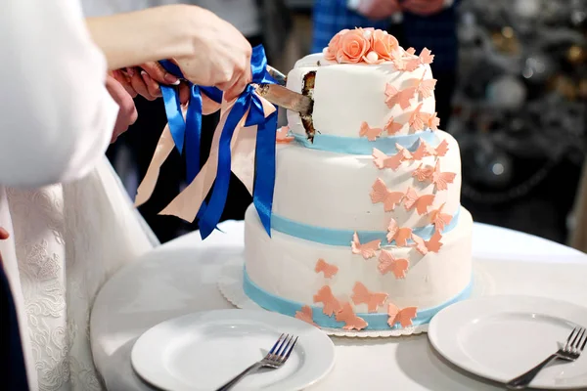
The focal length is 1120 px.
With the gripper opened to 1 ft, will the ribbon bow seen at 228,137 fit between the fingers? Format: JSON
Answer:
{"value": true}
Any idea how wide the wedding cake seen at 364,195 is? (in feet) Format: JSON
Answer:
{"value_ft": 0.9}
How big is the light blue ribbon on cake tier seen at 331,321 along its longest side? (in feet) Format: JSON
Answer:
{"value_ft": 0.9}
